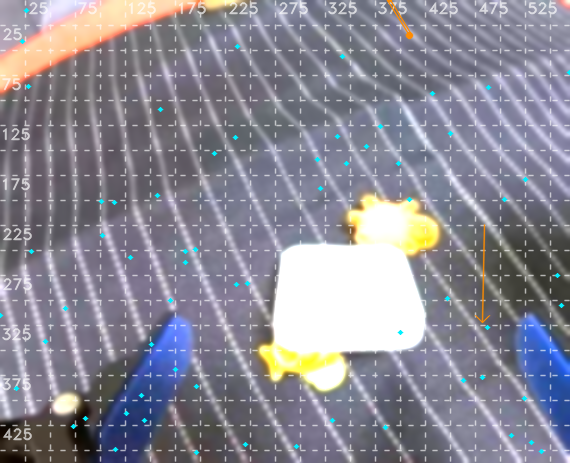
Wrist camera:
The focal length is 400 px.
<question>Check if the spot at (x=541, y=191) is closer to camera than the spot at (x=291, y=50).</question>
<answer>yes</answer>
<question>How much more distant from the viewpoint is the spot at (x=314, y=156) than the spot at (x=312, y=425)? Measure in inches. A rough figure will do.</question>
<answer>2 inches</answer>
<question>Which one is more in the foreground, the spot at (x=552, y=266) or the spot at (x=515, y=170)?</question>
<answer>the spot at (x=552, y=266)</answer>
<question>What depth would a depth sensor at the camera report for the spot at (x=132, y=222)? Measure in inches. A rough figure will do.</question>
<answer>8 inches</answer>
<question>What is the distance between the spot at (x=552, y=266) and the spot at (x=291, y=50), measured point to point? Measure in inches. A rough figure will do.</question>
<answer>9 inches</answer>
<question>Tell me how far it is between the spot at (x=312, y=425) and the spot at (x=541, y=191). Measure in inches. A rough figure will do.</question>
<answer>7 inches</answer>
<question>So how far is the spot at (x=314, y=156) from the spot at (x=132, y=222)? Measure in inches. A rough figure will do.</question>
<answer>4 inches</answer>
